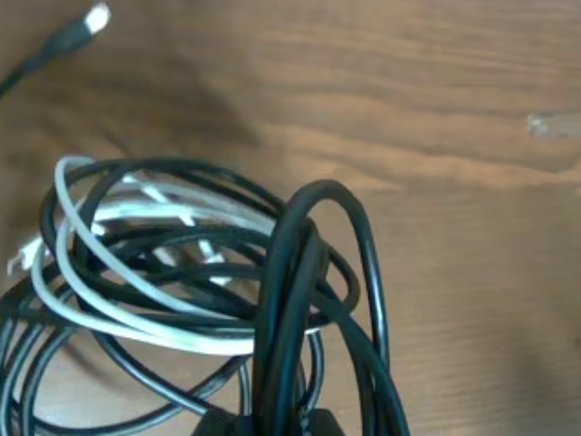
farthest of point (323, 145) and point (55, 24): point (323, 145)
point (263, 172) depth estimate (mm): 305
point (315, 371) depth (mm): 300
depth of point (192, 278) (mm): 237
range to point (50, 92) (mm): 263
depth of point (228, 83) (mm): 301
